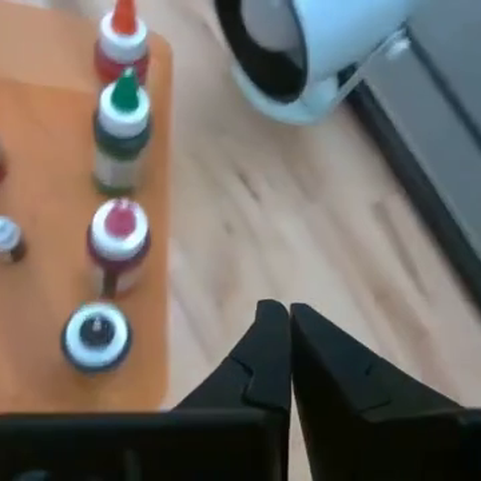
Which half, bottom or top, does the tiny dark food coloring bottle at (95, 333) occupy after the frame is given a three-quarter turn anticlockwise? Answer: top
If I push the tiny dark food coloring bottle at (95, 333) from its right side, will it move toward the centre or away from the centre of the photo? Answer: away from the centre
